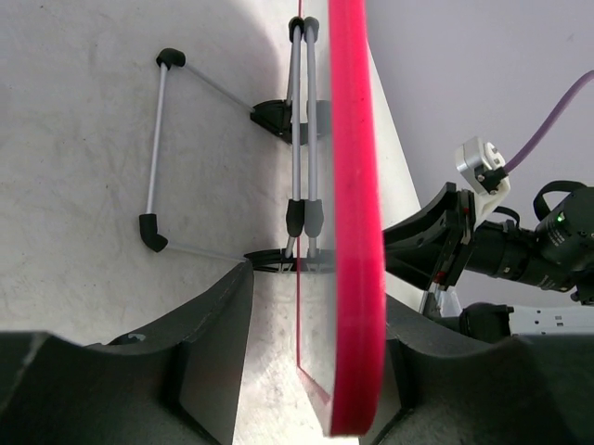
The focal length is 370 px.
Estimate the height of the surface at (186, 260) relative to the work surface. 0 millimeters.
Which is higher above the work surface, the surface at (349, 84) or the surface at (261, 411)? The surface at (349, 84).
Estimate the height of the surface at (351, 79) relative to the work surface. 190 millimeters.
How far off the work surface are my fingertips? 124 millimeters.
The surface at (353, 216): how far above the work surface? 189 millimeters.
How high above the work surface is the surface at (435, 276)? 110 millimeters.
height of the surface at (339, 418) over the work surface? 181 millimeters.
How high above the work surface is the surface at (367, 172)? 191 millimeters.
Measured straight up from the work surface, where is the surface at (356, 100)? 190 millimeters.
